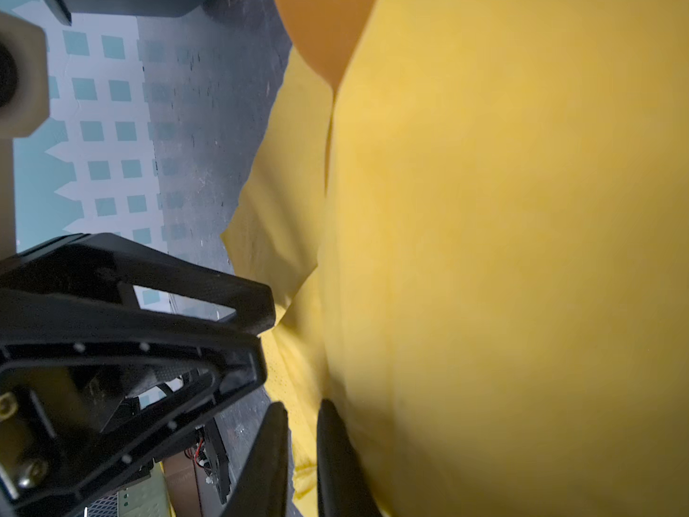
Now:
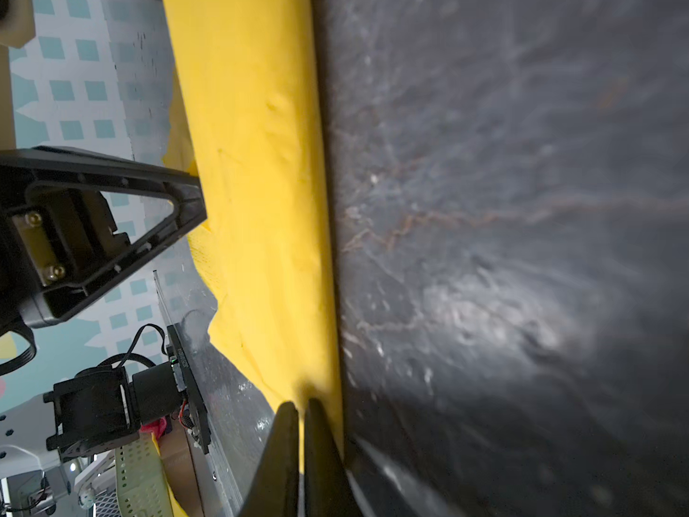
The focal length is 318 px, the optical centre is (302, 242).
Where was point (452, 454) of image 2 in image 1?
out of view
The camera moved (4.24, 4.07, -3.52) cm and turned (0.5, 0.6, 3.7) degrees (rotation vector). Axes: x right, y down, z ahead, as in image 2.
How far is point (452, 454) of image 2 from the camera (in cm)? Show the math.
In image 1: out of view, so can't triangulate
Depth by eye ≈ 5.5 cm
